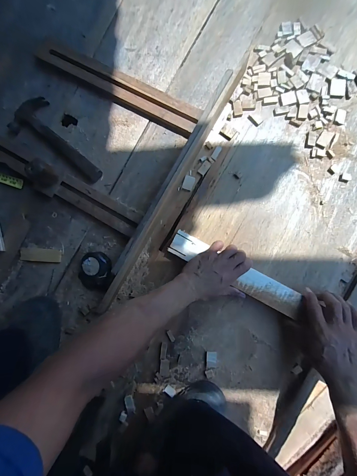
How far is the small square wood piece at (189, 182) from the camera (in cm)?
52.3
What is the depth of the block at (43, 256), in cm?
54.8
